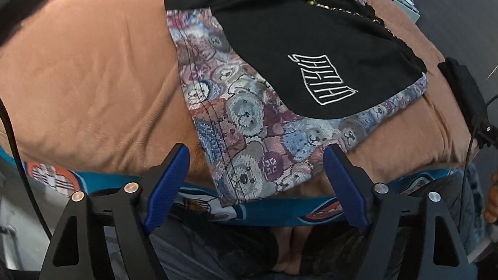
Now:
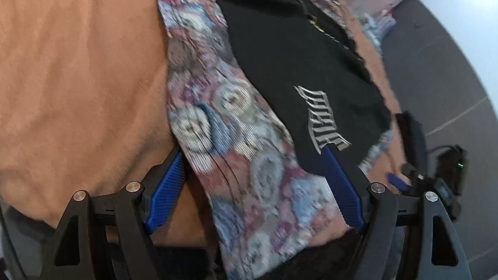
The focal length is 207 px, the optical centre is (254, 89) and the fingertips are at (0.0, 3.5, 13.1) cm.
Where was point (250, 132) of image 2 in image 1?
[232, 87]
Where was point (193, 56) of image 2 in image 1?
[194, 54]
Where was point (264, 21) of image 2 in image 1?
[256, 16]
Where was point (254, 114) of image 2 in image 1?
[240, 76]
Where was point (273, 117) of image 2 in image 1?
[258, 77]
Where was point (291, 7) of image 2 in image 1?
out of view
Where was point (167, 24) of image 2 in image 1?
[175, 40]
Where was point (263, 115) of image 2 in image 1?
[248, 77]
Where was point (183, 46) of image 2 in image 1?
[187, 49]
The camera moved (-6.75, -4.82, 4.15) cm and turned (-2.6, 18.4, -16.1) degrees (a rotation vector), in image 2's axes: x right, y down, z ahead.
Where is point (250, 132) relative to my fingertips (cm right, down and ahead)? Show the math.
Same point in image 1: (232, 87)
Lens distortion: small
With the camera's turn undone = (232, 87) rotated by (2.6, -18.4, 16.1) degrees = (164, 61)
Disparity in x = 164 - 250 = -86 px
Pixels from centre = 164 - 254 = -90 px
Depth = (focal length · move right - pixels from centre · move ahead) / disparity = (207 · (-6.75) - (-90) · 4.15) / (-86) = (-1397.25 - (-373.5)) / (-86) = -1023.75 / (-86) = 11.9 cm
Right of the camera = (x - centre x) · depth / focal length = (250 - 254) · 11.9 / 207 = -0.2 cm
Down from the camera = (y - centre y) · depth / focal length = (132 - 89) · 11.9 / 207 = 2.5 cm
Offset = (right, down, depth) - fingertips = (-0.2, 2.5, 11.9) - (0.0, 3.5, 13.1) = (-0.2, -1.0, -1.2) cm
Is that point where the fingertips would close? maybe
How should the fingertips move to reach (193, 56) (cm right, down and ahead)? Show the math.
Same point in image 1: (194, 54)
Lens distortion: small
With the camera's turn undone = (194, 54) rotated by (2.6, -18.4, 16.1) degrees = (128, 10)
Disparity in x = 128 - 193 = -65 px
Pixels from centre = 128 - 254 = -126 px
Depth = (focal length · move right - pixels from centre · move ahead) / disparity = (207 · (-6.75) - (-126) · 4.15) / (-65) = (-1397.25 - (-522.9)) / (-65) = -874.35 / (-65) = 13.5 cm
Right of the camera ≈ -4.2 cm
Down from the camera ≈ -2.3 cm
Offset = (right, down, depth) - fingertips = (-4.2, -2.3, 13.5) - (0.0, 3.5, 13.1) = (-4.2, -5.8, 0.4) cm
Is that point where the fingertips would close? no
